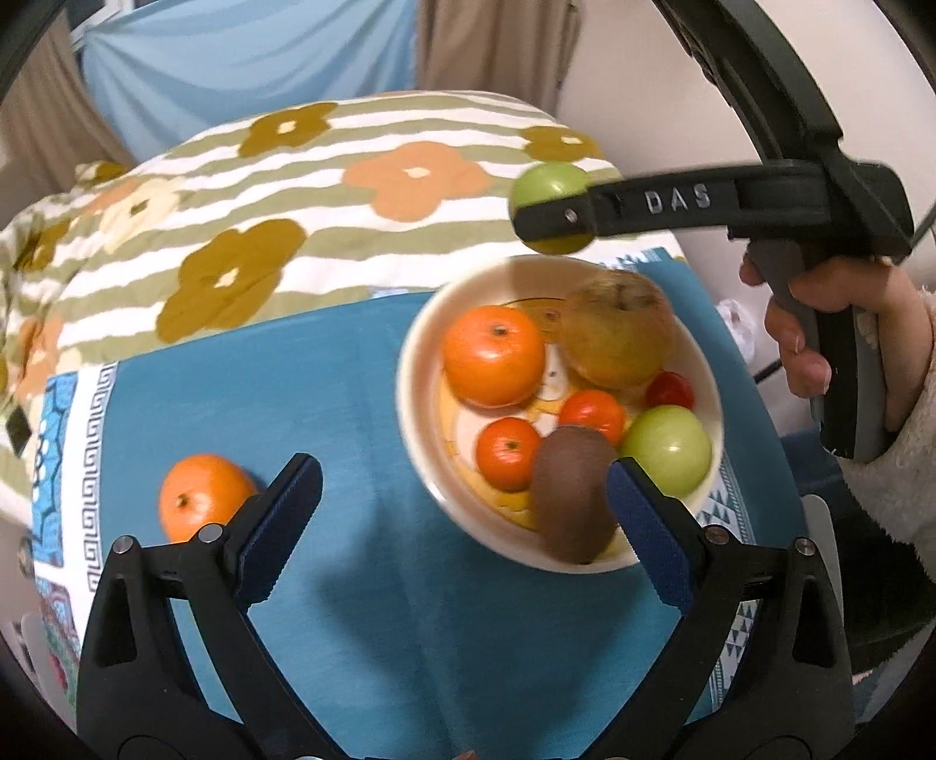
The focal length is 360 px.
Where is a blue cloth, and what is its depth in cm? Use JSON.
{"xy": [420, 645], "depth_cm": 13.9}
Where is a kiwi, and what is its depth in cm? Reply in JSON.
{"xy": [577, 524], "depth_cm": 13.1}
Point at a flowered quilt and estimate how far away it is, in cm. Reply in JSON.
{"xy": [320, 204], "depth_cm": 56.8}
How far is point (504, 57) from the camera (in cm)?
96.6
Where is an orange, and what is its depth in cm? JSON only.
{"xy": [492, 349], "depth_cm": 17.7}
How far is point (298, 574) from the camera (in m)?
0.151
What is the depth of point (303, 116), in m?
0.744
